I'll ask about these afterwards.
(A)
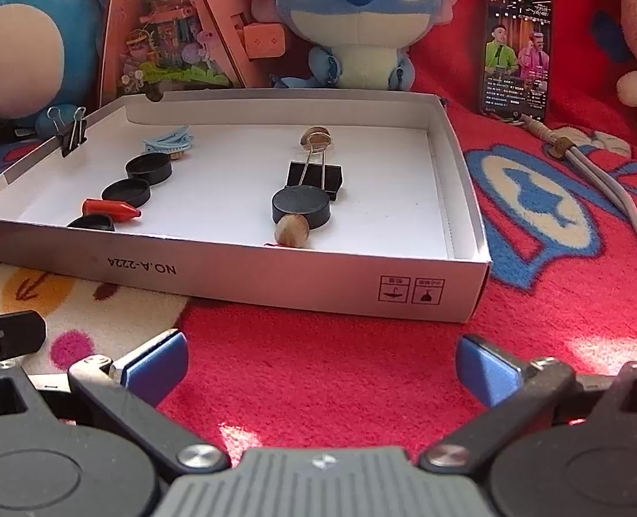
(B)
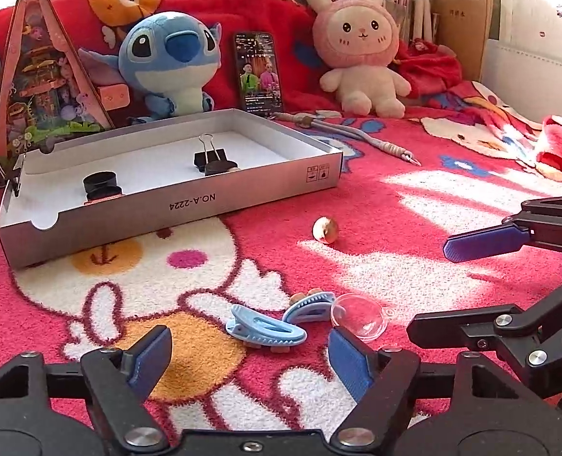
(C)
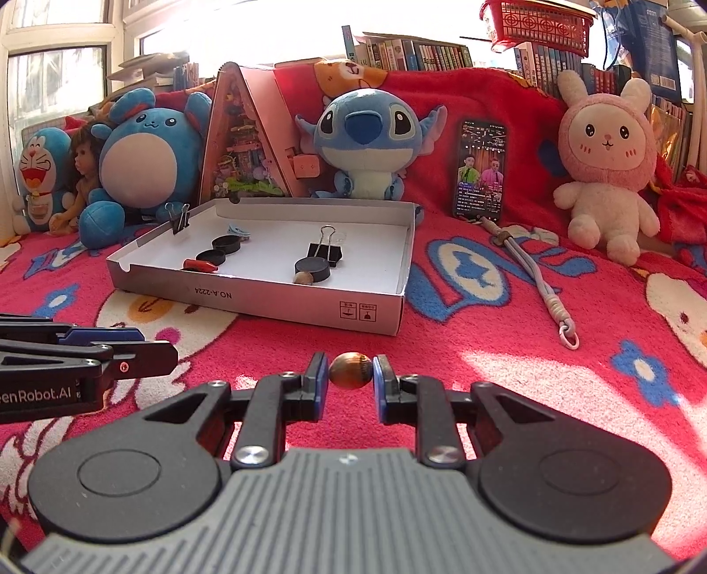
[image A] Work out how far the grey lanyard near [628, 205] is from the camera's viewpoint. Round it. It's 0.23 meters away.
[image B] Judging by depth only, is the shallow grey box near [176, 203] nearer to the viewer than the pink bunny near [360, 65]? yes
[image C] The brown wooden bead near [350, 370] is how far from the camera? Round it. That's 0.13 meters.
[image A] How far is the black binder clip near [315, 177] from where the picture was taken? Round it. Estimated at 0.26 meters.
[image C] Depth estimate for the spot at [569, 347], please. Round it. It's about 0.21 meters away.
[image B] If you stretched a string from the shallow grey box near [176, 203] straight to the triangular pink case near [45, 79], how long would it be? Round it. It's about 0.29 meters.
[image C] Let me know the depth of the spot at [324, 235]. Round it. About 0.40 meters.
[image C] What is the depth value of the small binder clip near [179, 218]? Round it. It's 0.39 meters away.
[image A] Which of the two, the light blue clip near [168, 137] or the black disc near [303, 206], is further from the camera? The light blue clip sits farther back.
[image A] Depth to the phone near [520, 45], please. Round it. 0.37 meters from the camera.
